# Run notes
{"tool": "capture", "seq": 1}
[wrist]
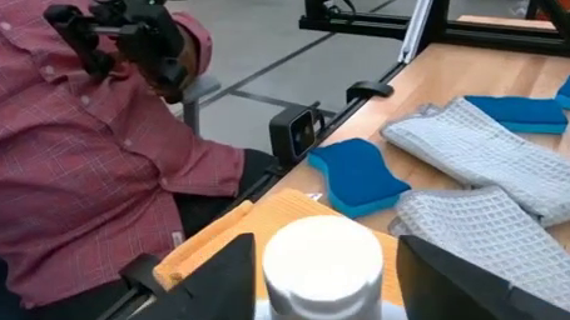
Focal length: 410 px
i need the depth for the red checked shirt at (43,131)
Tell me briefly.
It's roughly 594 mm from the lens.
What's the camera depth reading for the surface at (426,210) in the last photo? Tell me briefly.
It's about 303 mm away.
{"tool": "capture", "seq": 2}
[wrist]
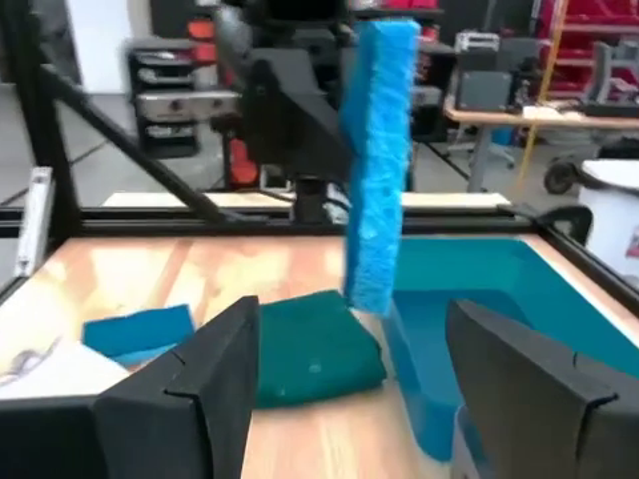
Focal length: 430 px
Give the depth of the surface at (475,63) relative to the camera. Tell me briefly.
It's roughly 2155 mm from the lens.
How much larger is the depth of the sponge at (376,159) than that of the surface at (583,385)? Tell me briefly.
The sponge at (376,159) is 93 mm farther back.
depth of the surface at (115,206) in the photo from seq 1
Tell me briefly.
About 645 mm from the camera.
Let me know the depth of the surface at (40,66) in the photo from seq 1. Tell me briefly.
610 mm from the camera.
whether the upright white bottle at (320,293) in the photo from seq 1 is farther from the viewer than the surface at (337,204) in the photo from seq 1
No
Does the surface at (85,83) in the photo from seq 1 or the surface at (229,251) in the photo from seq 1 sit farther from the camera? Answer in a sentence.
The surface at (85,83) in the photo from seq 1 is farther.
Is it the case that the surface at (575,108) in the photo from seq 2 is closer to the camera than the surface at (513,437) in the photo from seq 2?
No
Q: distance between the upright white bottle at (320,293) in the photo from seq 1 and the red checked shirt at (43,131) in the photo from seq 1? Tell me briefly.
Around 626 mm, point to point.
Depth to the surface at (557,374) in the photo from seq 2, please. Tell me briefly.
Close to 67 mm.
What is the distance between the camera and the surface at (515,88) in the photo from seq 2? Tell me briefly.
About 2273 mm from the camera.
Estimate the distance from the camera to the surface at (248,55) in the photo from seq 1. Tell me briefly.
Estimated at 3374 mm.
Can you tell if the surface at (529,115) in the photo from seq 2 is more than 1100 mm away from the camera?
Yes
